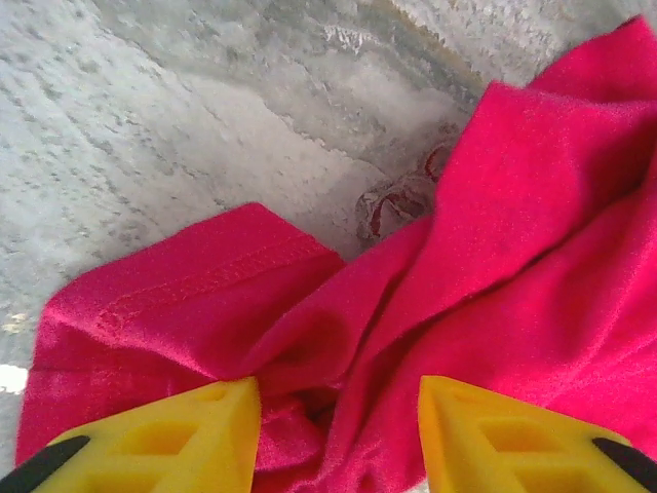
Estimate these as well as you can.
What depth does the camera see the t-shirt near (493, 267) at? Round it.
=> 4 inches
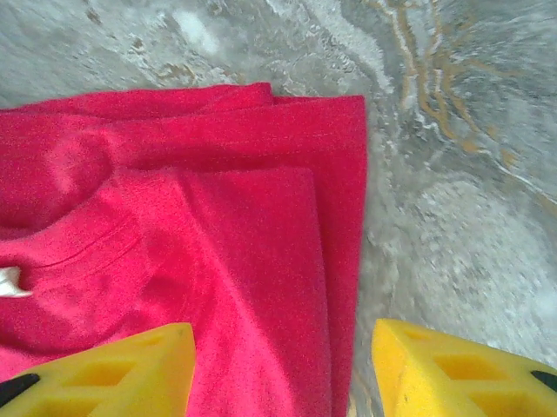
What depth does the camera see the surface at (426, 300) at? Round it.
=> 6 inches
